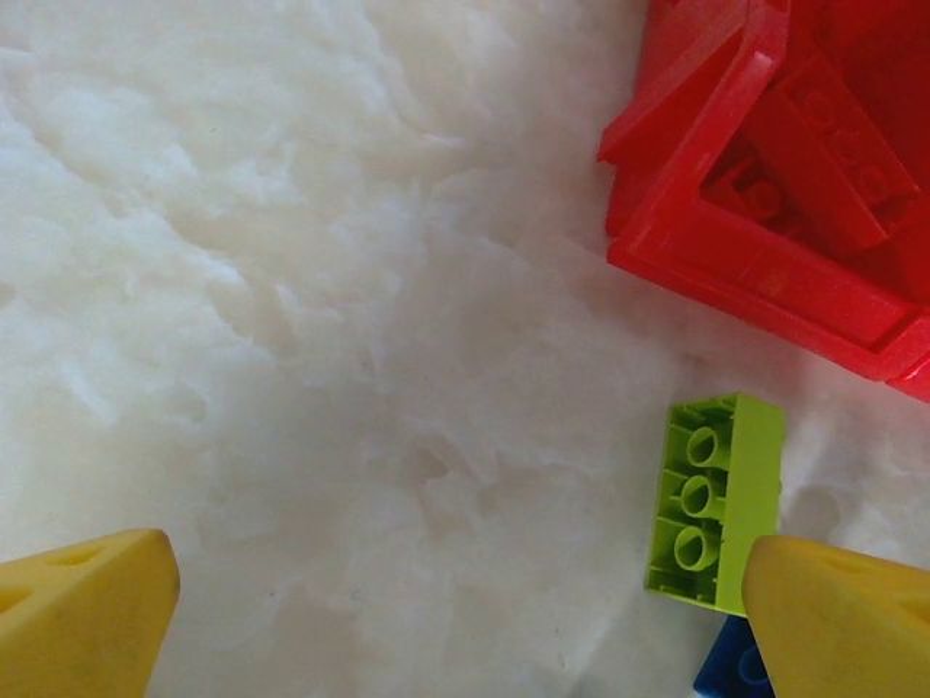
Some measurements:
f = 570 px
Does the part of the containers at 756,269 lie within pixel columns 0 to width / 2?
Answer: no
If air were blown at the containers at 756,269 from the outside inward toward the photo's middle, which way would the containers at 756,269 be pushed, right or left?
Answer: left
